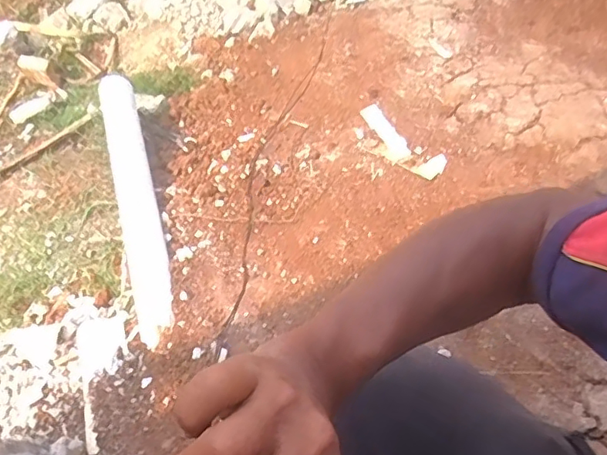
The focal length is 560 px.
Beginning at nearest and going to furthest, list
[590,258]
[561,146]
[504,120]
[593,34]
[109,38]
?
[590,258], [561,146], [504,120], [593,34], [109,38]

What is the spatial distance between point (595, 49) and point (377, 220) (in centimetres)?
72.7

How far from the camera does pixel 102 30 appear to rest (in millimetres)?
2057

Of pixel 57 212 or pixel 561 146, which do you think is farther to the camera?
pixel 57 212

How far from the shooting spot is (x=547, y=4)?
5.194ft

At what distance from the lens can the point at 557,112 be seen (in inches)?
48.26

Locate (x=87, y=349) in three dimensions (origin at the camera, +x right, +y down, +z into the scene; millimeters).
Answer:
(-493, 282, 1295)

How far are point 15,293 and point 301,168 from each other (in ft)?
2.60

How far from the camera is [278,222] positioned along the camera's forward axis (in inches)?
52.84

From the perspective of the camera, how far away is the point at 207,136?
1.62 metres

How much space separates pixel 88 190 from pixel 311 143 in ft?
2.16

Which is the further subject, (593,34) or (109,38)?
(109,38)

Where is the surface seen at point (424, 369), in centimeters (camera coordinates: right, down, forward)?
(10.3, 12.1, 46.8)

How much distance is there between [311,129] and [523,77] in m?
0.55

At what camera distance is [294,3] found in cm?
199.2

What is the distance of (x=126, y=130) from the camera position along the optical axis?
5.176 ft

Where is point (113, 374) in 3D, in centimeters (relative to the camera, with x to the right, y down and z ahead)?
(-37.3, 29.1, 111.0)

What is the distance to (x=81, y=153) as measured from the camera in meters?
1.70

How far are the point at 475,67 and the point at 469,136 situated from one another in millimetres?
285

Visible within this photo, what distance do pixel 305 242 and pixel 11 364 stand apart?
751 millimetres

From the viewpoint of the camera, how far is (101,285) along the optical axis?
1.43 meters

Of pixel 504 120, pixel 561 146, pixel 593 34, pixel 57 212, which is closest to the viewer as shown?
pixel 561 146

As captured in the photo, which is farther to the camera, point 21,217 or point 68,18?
point 68,18
